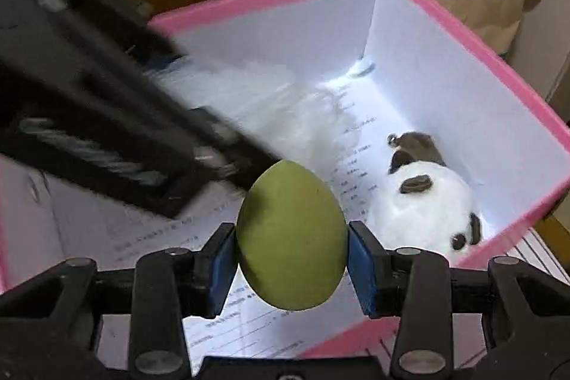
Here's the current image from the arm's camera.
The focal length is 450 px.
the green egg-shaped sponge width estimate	0.033 m
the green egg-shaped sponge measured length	0.046 m
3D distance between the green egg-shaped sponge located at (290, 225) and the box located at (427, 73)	0.223 m
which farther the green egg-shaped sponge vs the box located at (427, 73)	The box
